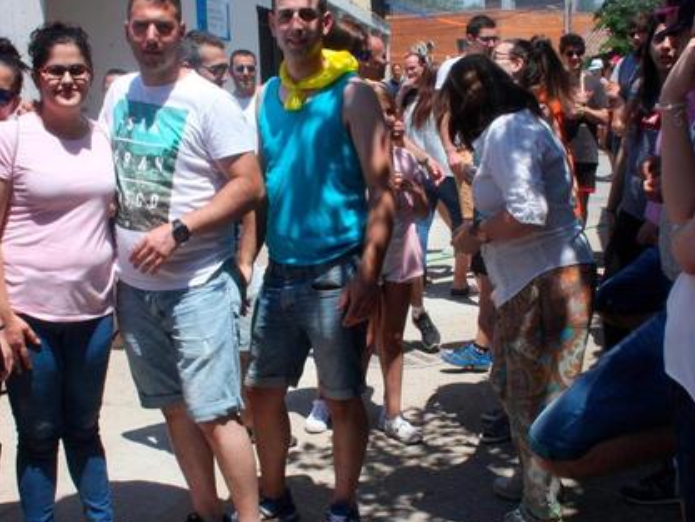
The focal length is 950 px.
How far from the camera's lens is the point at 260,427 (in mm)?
3857

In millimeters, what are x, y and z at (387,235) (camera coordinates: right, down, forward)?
(148, -92, 3517)

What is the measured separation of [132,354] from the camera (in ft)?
11.8

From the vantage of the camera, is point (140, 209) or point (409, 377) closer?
point (140, 209)

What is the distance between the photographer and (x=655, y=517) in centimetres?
390

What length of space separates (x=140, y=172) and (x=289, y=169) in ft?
1.82

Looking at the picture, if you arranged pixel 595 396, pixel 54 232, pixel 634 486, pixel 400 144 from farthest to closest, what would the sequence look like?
pixel 400 144
pixel 634 486
pixel 54 232
pixel 595 396

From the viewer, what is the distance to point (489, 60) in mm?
3850

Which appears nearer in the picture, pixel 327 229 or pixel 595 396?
pixel 595 396

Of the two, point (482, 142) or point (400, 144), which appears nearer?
point (482, 142)

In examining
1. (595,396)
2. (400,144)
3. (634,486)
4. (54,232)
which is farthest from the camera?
(400,144)

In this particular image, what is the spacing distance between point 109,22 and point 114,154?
6824 millimetres

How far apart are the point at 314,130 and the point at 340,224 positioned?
1.20ft

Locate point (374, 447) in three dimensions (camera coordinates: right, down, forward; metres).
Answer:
(0.14, 0.98, 4.92)

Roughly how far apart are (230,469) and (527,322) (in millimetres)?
1256

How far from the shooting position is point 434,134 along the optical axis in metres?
6.98

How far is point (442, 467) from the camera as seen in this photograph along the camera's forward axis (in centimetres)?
461

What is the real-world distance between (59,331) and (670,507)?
2.60m

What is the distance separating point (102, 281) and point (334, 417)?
40.3 inches

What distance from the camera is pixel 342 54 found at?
378 centimetres

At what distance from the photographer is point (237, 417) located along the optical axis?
354 cm

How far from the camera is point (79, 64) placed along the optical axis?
3.39 metres

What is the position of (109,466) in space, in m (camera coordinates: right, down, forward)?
(-1.21, 1.04, 4.76)
